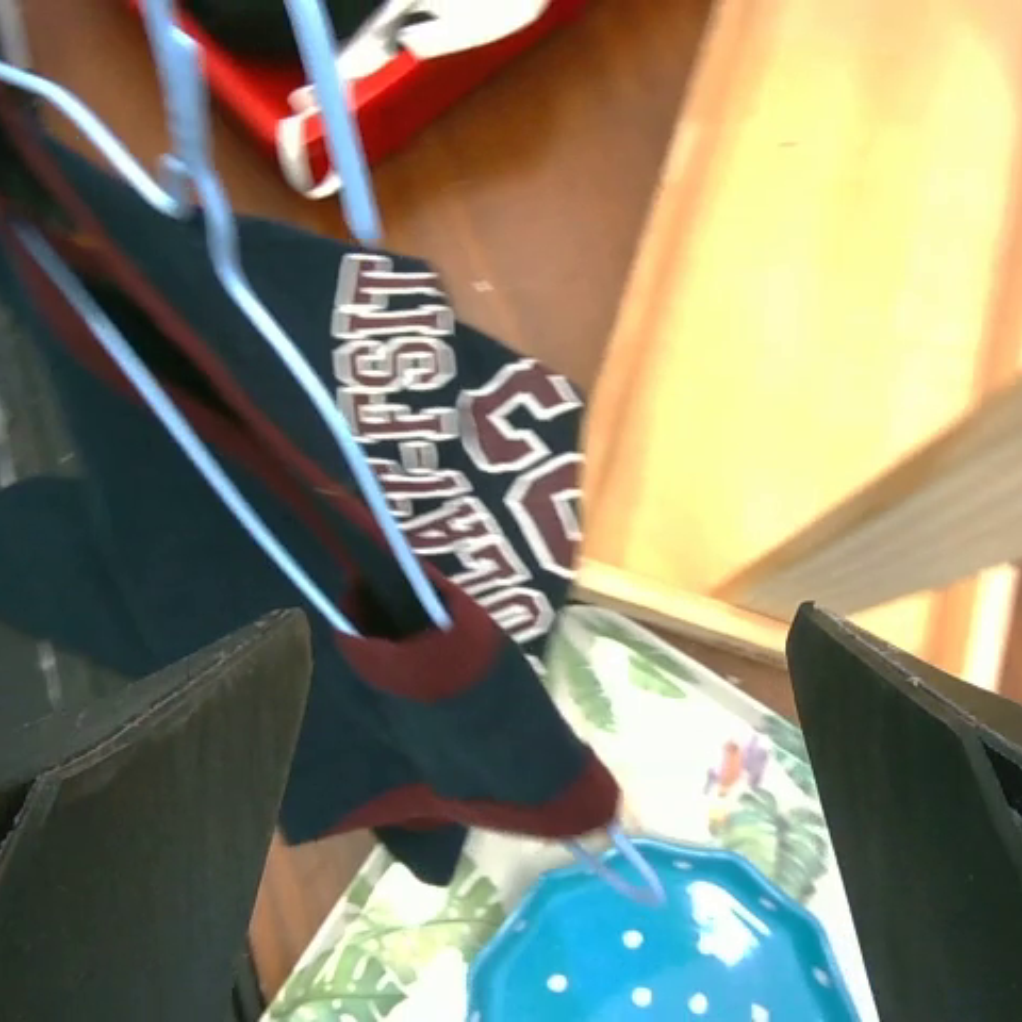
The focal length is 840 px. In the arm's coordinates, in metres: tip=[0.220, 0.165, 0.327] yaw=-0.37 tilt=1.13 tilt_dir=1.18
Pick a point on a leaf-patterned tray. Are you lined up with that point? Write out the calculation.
Leaf-patterned tray: pixel (712, 767)
Where the gripper would land, going straight down: (526, 701)
Gap right in the picture ≈ 0.100 m
Gap up in the picture ≈ -0.034 m
Picture right, in the arm's axes = (cos(yaw), sin(yaw)) = (cos(-0.37), sin(-0.37)) = (0.932, -0.362)
Picture up, in the arm's axes = (-sin(yaw), cos(yaw)) = (0.362, 0.932)
Move = gap right × picture right + gap up × picture up = 0.100 × (0.932, -0.362) + (-0.034) × (0.362, 0.932) = (0.081, -0.068) m
Goal = tip + move = (0.220, 0.165) + (0.081, -0.068) = (0.301, 0.097) m
Length of the move = √(0.081² + (-0.068)²) = 0.106 m
Lined up (within 0.02 m)? 0.106 ≥ 0.02, so no
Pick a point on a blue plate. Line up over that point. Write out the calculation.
Blue plate: pixel (731, 952)
Where the gripper would land, going straight down: (526, 701)
Gap right in the picture ≈ 0.104 m
Gap up in the picture ≈ -0.124 m
Picture right, in the arm's axes = (cos(yaw), sin(yaw)) = (cos(-0.37), sin(-0.37)) = (0.932, -0.362)
Picture up, in the arm's axes = (-sin(yaw), cos(yaw)) = (0.362, 0.932)
Move = gap right × picture right + gap up × picture up = 0.104 × (0.932, -0.362) + (-0.124) × (0.362, 0.932) = (0.052, -0.153) m
Goal = tip + move = (0.220, 0.165) + (0.052, -0.153) = (0.272, 0.012) m
Length of the move = √(0.052² + (-0.153)²) = 0.162 m
Lined up to begin with (within 0.02 m)? 0.162 ≥ 0.02, so no
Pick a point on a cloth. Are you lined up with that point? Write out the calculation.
Cloth: pixel (484, 501)
Where the gripper would land, going straight down: (526, 701)
Gap right in the picture ≈ -0.022 m
Gap up in the picture ≈ 0.091 m
Picture right, in the arm's axes = (cos(yaw), sin(yaw)) = (cos(-0.37), sin(-0.37)) = (0.932, -0.362)
Picture up, in the arm's axes = (-sin(yaw), cos(yaw)) = (0.362, 0.932)
Move = gap right × picture right + gap up × picture up = -0.022 × (0.932, -0.362) + 0.091 × (0.362, 0.932) = (0.012, 0.093) m
Goal = tip + move = (0.220, 0.165) + (0.012, 0.093) = (0.232, 0.258) m
Length of the move = √(0.012² + 0.093²) = 0.094 m
Lined up (within 0.02 m)? 0.094 ≥ 0.02, so no
